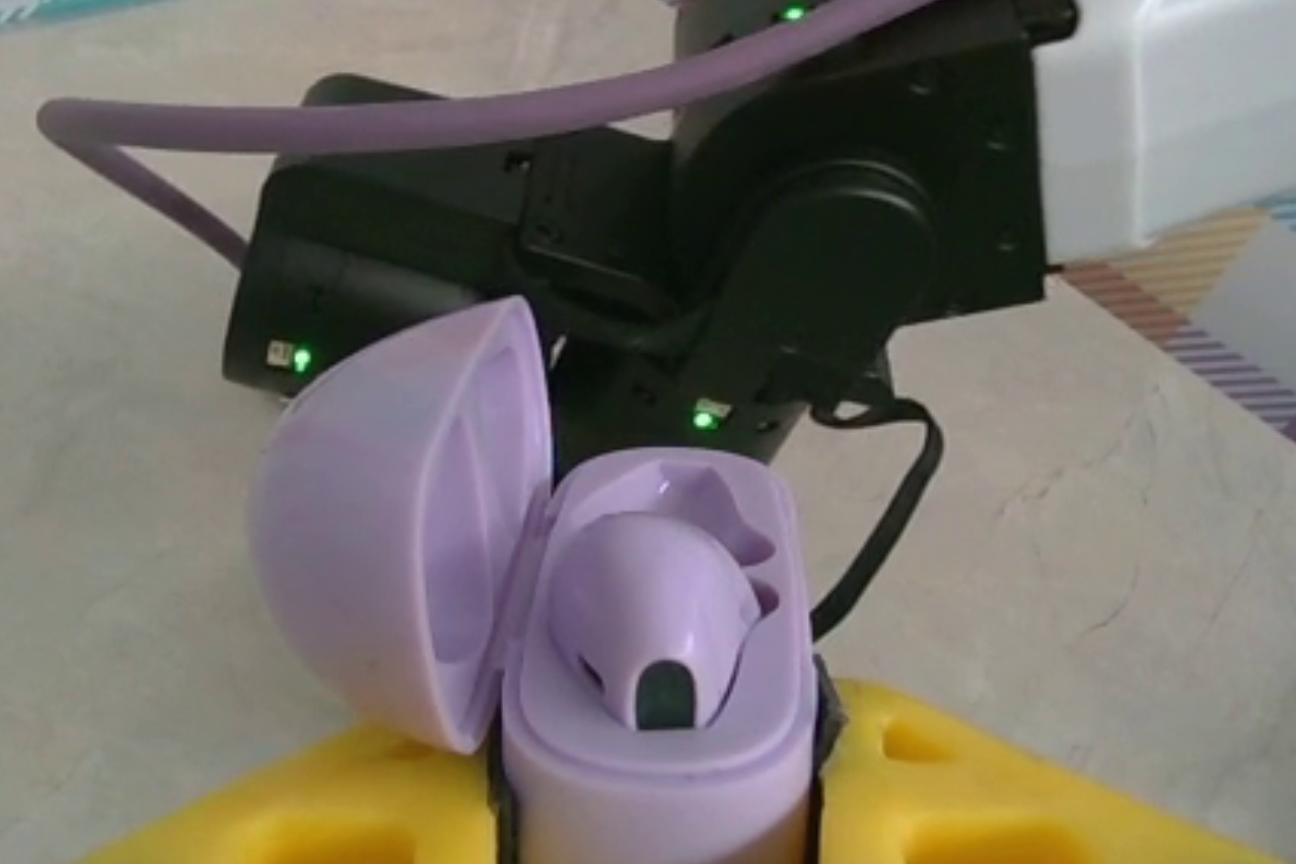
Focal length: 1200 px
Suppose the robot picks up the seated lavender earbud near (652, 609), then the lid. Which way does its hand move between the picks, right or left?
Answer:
Left
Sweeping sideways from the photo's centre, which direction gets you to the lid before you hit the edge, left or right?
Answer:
Left
